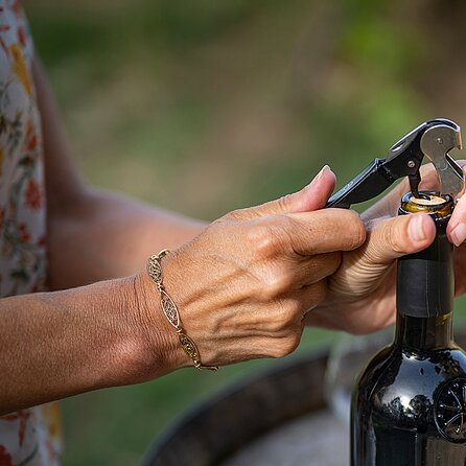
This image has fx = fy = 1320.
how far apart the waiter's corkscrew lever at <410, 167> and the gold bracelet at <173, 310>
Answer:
15.0 cm
